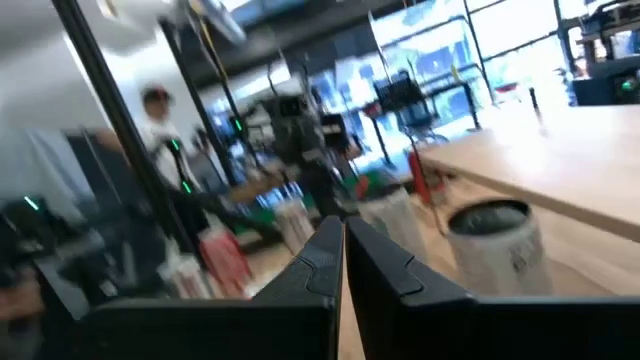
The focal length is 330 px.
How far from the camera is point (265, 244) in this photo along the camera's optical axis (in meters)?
0.762

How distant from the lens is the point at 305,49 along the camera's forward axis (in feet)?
12.736

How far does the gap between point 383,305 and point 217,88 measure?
11.808ft

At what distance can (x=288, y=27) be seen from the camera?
384.0cm

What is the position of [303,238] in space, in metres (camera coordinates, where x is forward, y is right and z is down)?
(0.532, -0.023, 0.101)

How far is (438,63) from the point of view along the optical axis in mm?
4025

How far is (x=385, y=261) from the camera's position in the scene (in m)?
0.072

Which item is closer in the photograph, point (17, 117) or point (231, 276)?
point (231, 276)

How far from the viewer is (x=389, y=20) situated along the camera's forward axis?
3.916 metres

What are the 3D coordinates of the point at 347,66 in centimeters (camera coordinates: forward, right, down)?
(393.6, 36.2, -134.2)

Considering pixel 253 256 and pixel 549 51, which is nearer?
pixel 253 256

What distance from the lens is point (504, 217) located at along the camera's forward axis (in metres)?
0.213

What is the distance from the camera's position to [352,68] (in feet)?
12.921

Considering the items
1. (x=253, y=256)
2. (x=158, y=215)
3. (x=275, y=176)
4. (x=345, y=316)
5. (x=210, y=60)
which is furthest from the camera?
(x=210, y=60)

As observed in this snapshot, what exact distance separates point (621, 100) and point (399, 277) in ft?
12.320

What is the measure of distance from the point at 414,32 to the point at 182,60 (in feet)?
8.895

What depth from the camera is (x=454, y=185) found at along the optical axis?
63.1 cm

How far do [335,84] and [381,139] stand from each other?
0.876m

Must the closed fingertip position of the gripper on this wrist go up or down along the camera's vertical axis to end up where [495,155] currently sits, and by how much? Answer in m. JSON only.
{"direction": "up", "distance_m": 0.042}

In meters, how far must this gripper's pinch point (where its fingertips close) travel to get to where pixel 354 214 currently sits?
0.633

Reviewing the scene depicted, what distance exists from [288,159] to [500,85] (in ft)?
13.903

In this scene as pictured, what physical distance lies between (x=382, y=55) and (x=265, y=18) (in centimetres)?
146.9

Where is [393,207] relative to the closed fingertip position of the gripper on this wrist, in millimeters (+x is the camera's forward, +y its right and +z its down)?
(226, 68, 13)

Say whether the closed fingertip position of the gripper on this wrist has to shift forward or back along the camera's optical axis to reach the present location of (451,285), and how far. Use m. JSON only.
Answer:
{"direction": "back", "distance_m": 0.047}

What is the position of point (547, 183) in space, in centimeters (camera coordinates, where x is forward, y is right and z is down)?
(25.0, 17.9, 0.5)

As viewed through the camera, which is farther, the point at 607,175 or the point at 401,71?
the point at 401,71

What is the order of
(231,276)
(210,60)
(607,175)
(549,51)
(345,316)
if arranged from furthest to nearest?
1. (549,51)
2. (210,60)
3. (231,276)
4. (345,316)
5. (607,175)
